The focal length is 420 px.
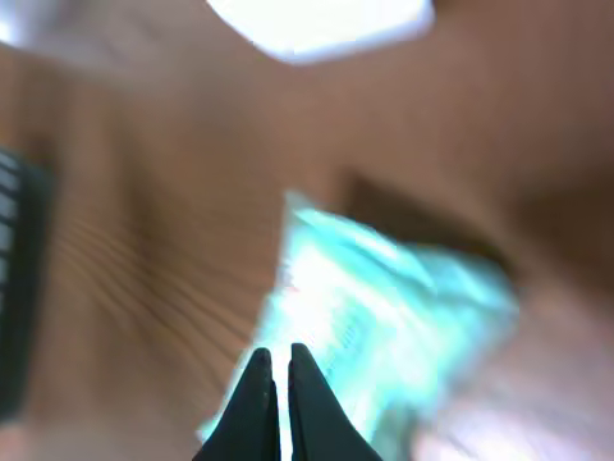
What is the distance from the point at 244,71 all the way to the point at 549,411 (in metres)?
0.204

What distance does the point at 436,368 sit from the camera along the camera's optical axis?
14.6 centimetres

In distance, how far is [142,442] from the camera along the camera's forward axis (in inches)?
10.66

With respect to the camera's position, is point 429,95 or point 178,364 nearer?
point 429,95

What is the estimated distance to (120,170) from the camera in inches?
12.96

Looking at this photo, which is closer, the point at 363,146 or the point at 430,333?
the point at 430,333

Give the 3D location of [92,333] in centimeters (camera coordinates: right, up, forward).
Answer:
(-18.3, -8.8, 34.0)

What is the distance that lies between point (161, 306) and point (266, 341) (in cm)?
10.1

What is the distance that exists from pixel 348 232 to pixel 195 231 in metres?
0.114

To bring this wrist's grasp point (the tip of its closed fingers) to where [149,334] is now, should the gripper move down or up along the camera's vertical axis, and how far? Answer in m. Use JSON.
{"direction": "down", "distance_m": 0.037}

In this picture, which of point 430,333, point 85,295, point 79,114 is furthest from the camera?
point 79,114

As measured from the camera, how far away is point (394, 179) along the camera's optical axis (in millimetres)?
163

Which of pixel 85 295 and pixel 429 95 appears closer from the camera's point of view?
pixel 429 95

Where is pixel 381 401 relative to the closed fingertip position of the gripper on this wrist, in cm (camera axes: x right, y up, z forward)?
(3.6, -3.0, 6.4)

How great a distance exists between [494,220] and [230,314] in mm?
138

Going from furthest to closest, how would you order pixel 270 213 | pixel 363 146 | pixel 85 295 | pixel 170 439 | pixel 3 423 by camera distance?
pixel 3 423, pixel 85 295, pixel 170 439, pixel 270 213, pixel 363 146

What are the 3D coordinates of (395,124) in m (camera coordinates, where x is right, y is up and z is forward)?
(0.034, 0.041, 0.165)

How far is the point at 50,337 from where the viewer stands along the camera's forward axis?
413 millimetres

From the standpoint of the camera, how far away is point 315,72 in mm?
195

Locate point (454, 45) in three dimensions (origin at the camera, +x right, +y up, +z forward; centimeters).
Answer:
(5.2, 6.6, 15.2)

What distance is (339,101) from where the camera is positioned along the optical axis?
0.604 feet

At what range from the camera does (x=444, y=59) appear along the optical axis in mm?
154

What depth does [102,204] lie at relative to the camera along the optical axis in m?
0.348

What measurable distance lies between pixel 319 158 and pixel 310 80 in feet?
0.129

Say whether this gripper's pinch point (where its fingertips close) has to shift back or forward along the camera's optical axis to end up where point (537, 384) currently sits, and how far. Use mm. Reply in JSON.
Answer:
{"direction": "forward", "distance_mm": 32}

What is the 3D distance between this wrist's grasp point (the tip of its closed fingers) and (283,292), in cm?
10.2

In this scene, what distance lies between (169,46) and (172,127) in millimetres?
63
